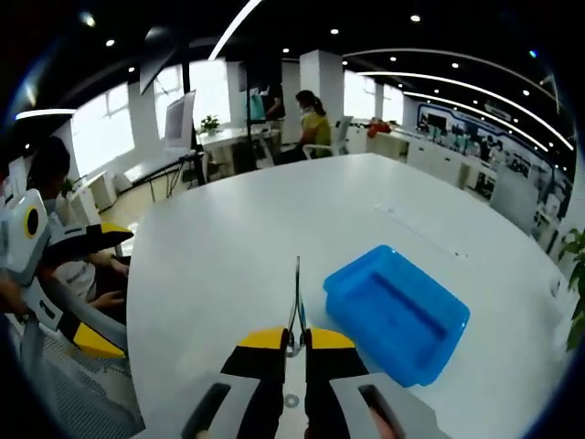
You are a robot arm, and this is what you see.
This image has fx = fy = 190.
Need depth of the blue container at <398, 312> from the camera. 22.3 cm
Tell me by how much the spot at <217, 198> is farther from the camera than the spot at <211, 349>. 32.9 cm
How far is the spot at <314, 278> from me, looking through this camera? 28.4 cm
From the camera, how far is the spot at <395, 101>? 455.4 cm
Find the depth of the spot at <217, 309>. 23.7 cm
From the camera, how far is the spot at <421, 338>? 18.4 cm
Estimate how far from the lens the spot at <190, 183> is. 182.9 cm
